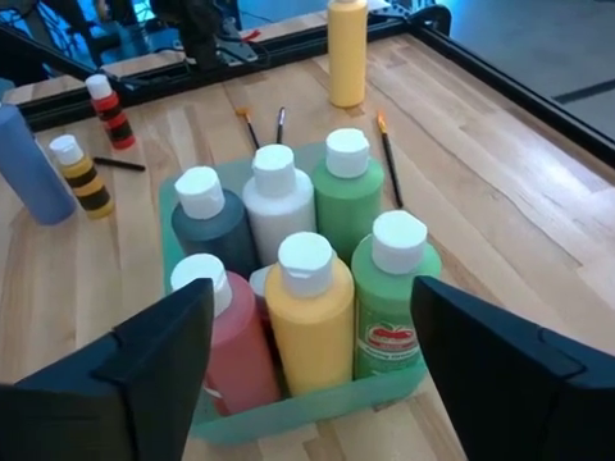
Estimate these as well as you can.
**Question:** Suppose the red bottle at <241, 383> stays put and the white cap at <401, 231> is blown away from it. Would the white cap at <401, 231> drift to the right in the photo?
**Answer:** Yes

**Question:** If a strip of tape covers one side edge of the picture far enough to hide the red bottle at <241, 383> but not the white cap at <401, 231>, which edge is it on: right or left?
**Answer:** Left

